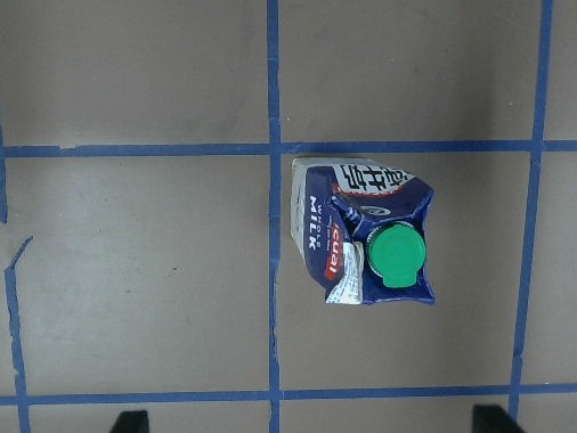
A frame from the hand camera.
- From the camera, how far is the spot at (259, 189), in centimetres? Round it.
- approximately 48 cm
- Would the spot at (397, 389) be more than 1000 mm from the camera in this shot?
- nope
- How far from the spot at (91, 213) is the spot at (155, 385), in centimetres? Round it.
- approximately 18 cm
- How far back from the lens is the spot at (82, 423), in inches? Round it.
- approximately 20 in
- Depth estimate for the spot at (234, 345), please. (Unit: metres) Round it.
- approximately 0.50 m
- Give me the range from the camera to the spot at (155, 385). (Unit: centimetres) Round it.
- approximately 51 cm
